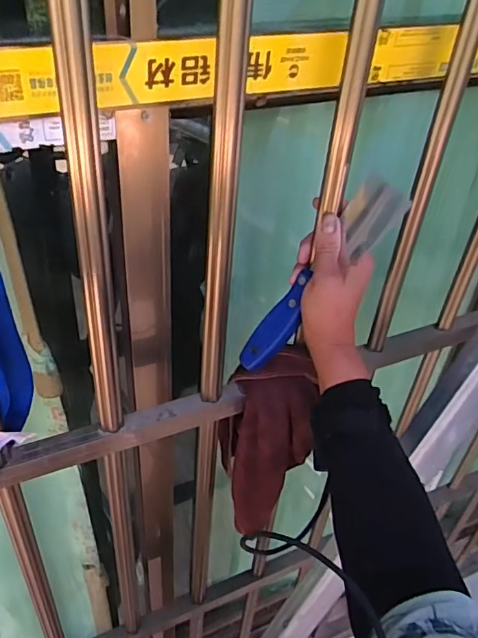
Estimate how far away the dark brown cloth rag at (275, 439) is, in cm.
61.0
